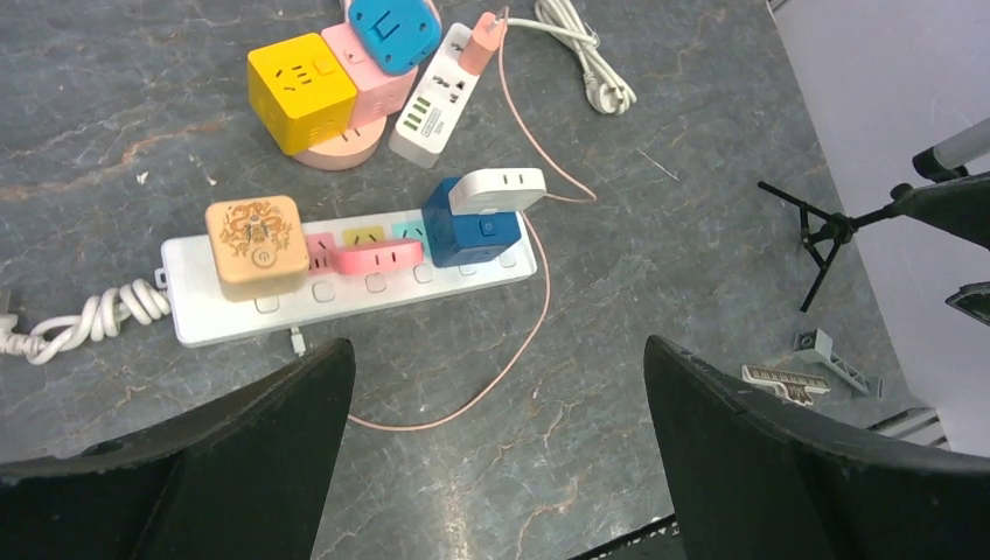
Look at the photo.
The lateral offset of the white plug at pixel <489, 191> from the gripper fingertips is 0.6 centimeters to the left.
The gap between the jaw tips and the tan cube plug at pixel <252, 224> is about 25.0 centimeters.
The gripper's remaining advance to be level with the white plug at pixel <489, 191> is 19.1 centimeters.
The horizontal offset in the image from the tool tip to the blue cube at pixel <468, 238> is 2.3 centimeters to the left.
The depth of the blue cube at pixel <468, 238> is 39.6 centimeters.
